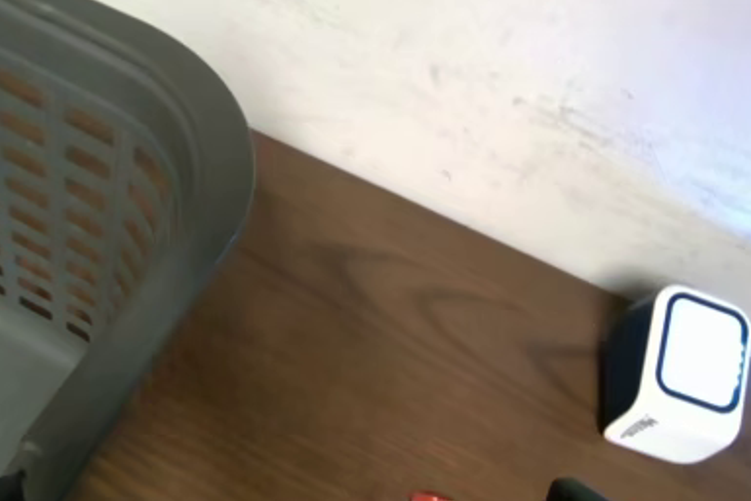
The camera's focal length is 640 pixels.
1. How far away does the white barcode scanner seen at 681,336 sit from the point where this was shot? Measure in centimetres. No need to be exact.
50 centimetres
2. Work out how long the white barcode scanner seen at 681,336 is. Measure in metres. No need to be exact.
0.14 metres
